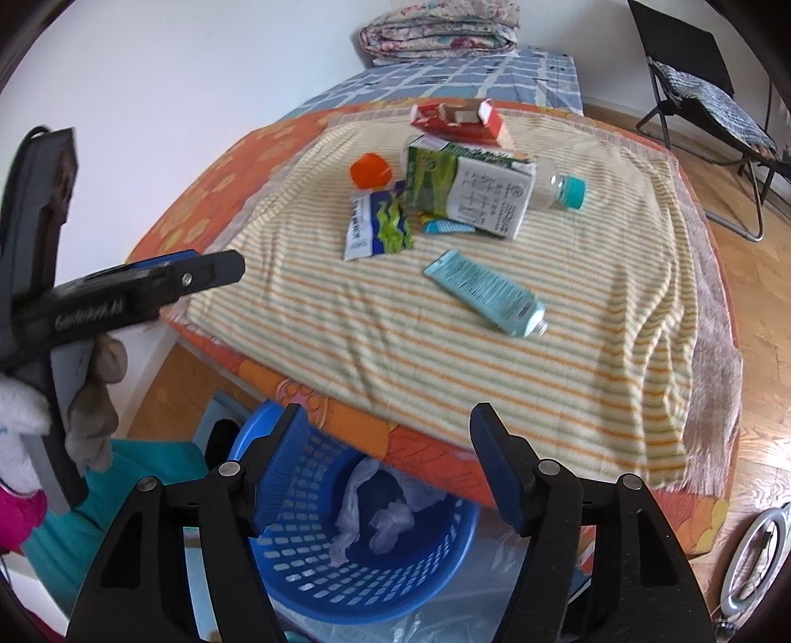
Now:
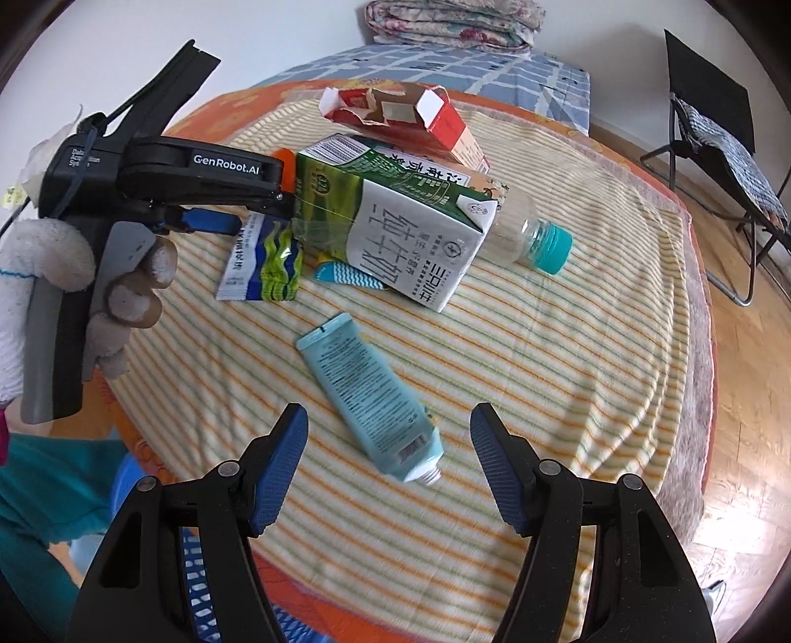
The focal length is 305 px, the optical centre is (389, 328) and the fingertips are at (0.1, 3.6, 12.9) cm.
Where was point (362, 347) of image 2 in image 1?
[473, 264]
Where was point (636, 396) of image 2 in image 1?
[657, 277]
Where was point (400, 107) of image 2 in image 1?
[467, 113]
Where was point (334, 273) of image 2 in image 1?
[438, 226]
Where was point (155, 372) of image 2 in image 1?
[293, 323]
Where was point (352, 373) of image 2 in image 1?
[471, 278]
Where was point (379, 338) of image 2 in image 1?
[480, 261]
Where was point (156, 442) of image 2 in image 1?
[304, 375]
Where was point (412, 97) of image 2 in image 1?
[473, 106]
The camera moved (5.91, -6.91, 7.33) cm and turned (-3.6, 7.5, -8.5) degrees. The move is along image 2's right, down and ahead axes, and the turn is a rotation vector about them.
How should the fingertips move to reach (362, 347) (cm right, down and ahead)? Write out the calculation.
Same point in image 1: (473, 264)
Lens distortion: small
Corrected for the turn = (473, 264) rotated by (3.6, -7.5, 8.5) degrees = (442, 256)
Parallax in y = 256 - 347 = -91 px
Pixels from centre = 256 - 328 = -72 px
Depth = (focal length · move down - pixels from centre · move ahead) / parallax = (305 · (-6.91) - (-72) · 7.33) / (-91) = (-2107.55 - (-527.76)) / (-91) = -1579.79 / (-91) = 17.4 cm
Right of the camera = (x - centre x) · depth / focal length = (362 - 389) · 17.4 / 305 = -1.5 cm
Down from the camera = (y - centre y) · depth / focal length = (347 - 328) · 17.4 / 305 = 1.1 cm
Offset = (right, down, depth) - fingertips = (-1.5, 1.1, 17.4) - (0.1, 3.6, 12.9) = (-1.6, -2.5, 4.5) cm
Would closing now pinch that exact spot? no
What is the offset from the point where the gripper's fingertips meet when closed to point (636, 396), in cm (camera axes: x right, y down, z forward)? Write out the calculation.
Same point in image 1: (657, 277)
Lens distortion: too large to triangulate
Depth by eye ≈ 14.7 cm
Right of the camera ≈ 16.2 cm
Down from the camera ≈ 4.4 cm
Offset = (right, down, depth) - fingertips = (16.2, 4.4, 14.7) - (0.1, 3.6, 12.9) = (16.1, 0.8, 1.8) cm
Would closing now pinch that exact spot? no
